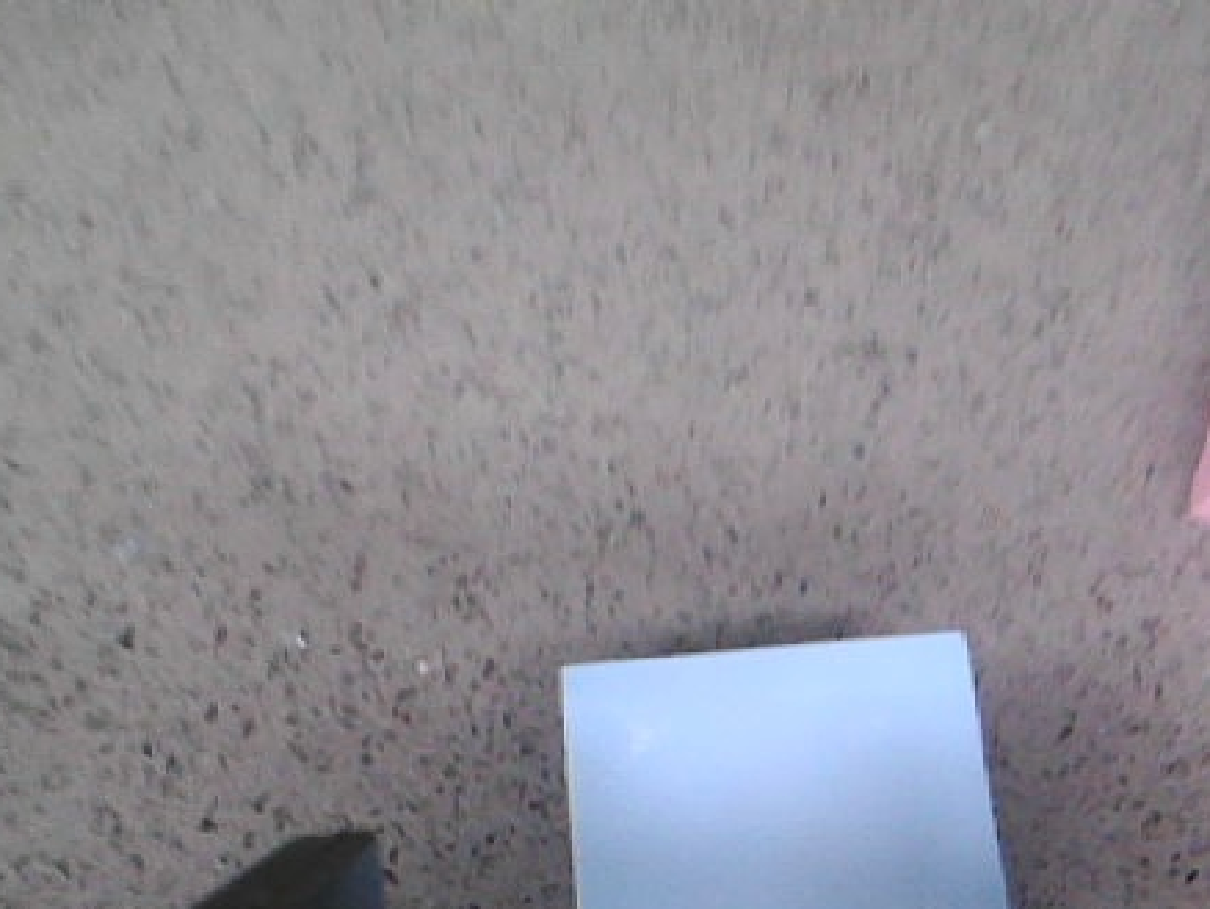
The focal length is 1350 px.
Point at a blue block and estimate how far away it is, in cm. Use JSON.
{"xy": [788, 857], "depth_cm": 19.2}
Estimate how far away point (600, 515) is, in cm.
26.5
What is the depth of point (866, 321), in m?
0.28
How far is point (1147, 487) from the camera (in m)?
0.28
